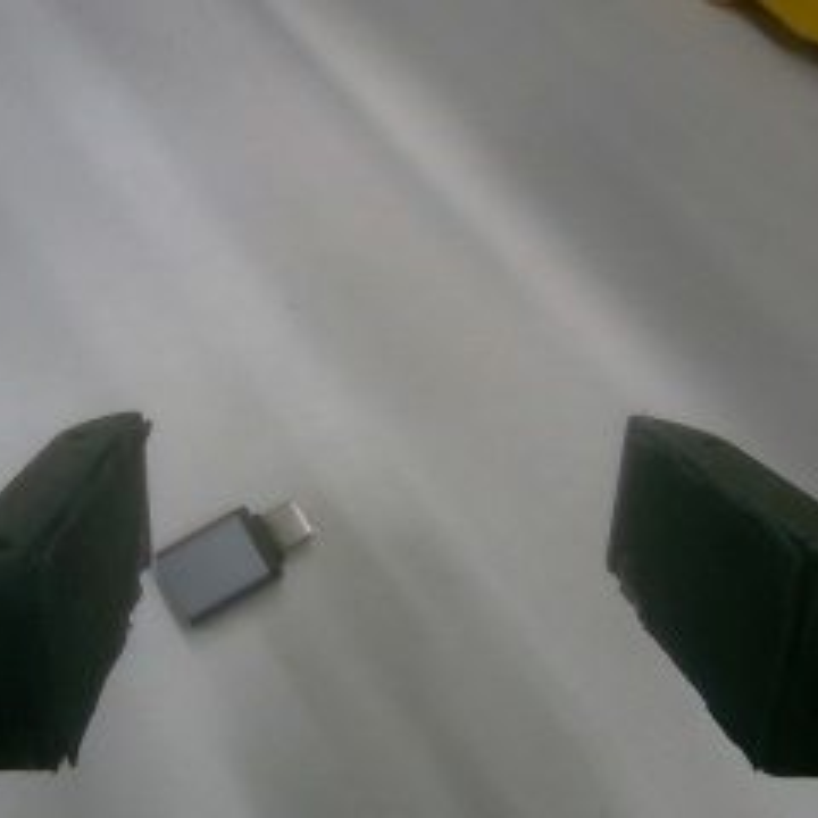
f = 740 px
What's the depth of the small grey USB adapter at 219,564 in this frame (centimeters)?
13.0
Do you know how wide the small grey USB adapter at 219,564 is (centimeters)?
1.3
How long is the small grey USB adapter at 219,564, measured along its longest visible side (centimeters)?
2.9
